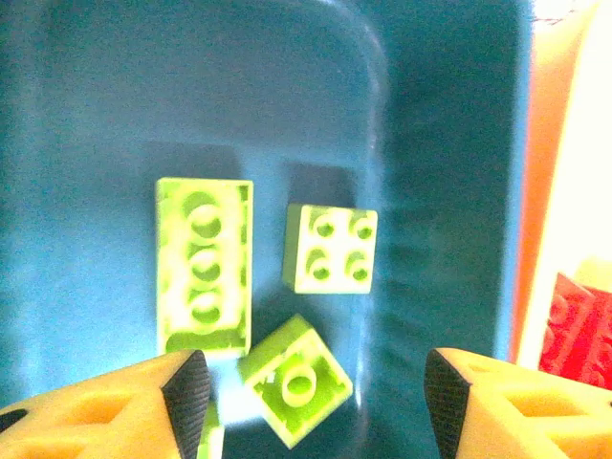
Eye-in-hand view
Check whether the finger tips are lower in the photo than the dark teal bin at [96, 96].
Yes.
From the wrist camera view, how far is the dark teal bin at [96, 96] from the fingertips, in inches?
4.5 inches.
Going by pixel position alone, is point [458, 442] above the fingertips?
No.
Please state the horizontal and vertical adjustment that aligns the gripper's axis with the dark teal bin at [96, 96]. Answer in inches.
Left: 3.0 inches, up: 2.3 inches.
